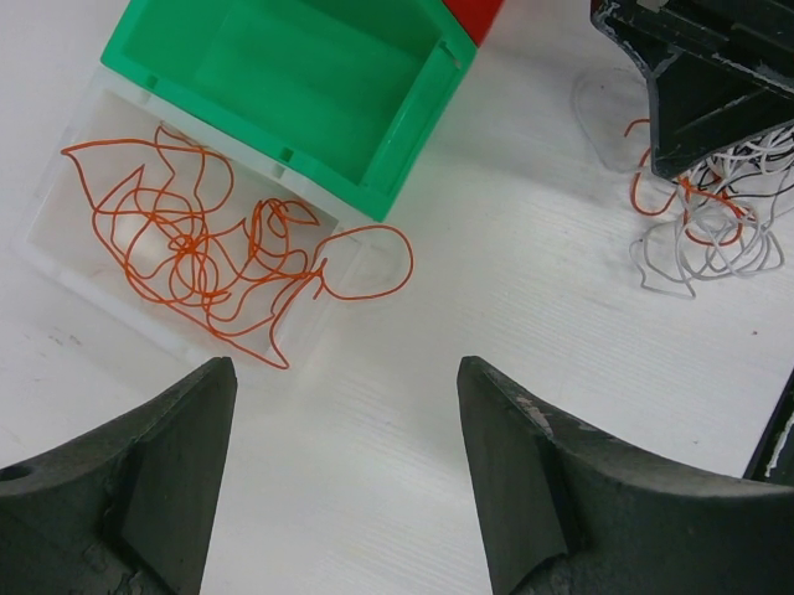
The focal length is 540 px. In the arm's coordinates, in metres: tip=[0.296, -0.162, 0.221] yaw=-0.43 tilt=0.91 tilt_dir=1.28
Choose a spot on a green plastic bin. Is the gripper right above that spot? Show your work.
Green plastic bin: pixel (319, 77)
Spot straight below the gripper: (405, 331)
Gap right in the picture ≈ -0.056 m
Gap up in the picture ≈ 0.171 m
Picture right, in the arm's axes = (cos(yaw), sin(yaw)) = (cos(-0.43), sin(-0.43)) = (0.909, -0.417)
Picture up, in the arm's axes = (-sin(yaw), cos(yaw)) = (0.417, 0.909)
Move = gap right × picture right + gap up × picture up = -0.056 × (0.909, -0.417) + 0.171 × (0.417, 0.909) = (0.020, 0.179) m
Target = tip + move = (0.296, -0.162) + (0.020, 0.179) = (0.316, 0.017) m
Distance to move = √(0.020² + 0.179²) = 0.180 m
Lined up (within 0.02 m)? 0.180 ≥ 0.02, so no
